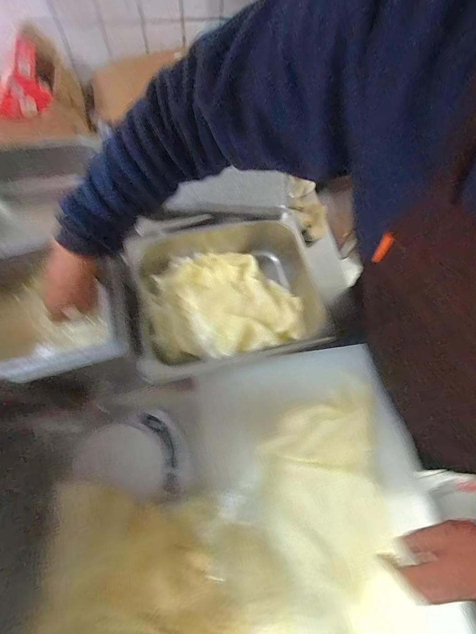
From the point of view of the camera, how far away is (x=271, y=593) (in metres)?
0.436

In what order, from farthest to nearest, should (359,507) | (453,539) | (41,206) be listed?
(41,206) → (359,507) → (453,539)

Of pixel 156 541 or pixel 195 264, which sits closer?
pixel 156 541

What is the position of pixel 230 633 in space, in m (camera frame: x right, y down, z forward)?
(-0.010, 0.423, 0.407)

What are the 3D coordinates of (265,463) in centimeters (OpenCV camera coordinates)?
(4.5, 24.1, 49.8)

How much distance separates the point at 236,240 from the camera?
0.624 m

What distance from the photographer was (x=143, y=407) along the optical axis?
539 millimetres

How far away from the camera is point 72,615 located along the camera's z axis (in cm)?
34.0

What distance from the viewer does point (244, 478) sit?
48.2 centimetres

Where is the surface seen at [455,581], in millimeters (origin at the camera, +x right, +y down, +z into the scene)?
(251, 305, 352)

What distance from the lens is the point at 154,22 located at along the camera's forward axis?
104.4 cm

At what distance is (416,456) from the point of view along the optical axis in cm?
53.2

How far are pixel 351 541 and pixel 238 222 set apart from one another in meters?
0.582

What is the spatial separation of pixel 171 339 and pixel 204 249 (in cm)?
20.1

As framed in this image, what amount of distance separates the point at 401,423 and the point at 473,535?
8.47 inches

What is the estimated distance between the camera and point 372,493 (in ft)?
1.647

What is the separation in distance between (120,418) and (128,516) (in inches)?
5.88

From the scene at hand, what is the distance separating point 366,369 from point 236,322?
27.0cm

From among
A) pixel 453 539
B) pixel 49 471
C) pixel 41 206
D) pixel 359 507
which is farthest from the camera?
pixel 41 206

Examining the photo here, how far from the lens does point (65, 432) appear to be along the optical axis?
1.569ft

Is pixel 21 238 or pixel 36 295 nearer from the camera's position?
pixel 36 295

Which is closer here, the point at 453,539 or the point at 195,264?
the point at 453,539

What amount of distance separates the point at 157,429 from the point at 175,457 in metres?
0.057
